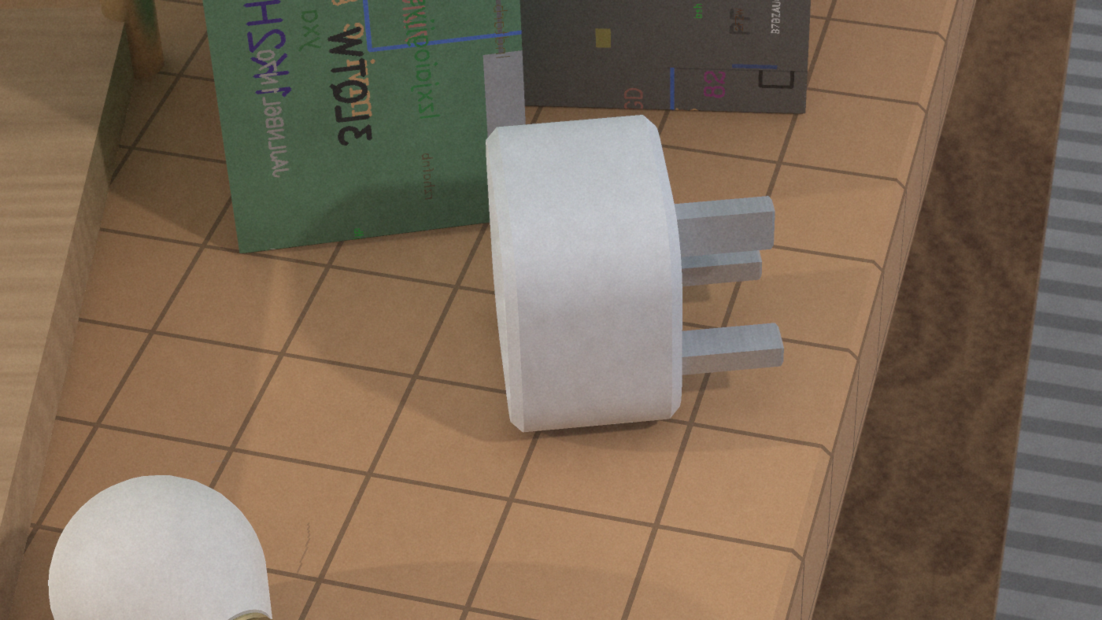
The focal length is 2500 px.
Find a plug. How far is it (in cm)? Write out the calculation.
Pixel: (610, 274)
Edges: (623, 117), (649, 420)
Span in the image = sqrt((649 - 623)**2 + (420 - 117)**2) = 304 px
True span ~ 5.0 cm
Depth = focal length * true span / span in the image = 2500 * 5.0 / 304 = 41.1 cm
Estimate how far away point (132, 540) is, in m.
0.358
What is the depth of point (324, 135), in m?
0.438
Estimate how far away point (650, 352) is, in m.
0.397
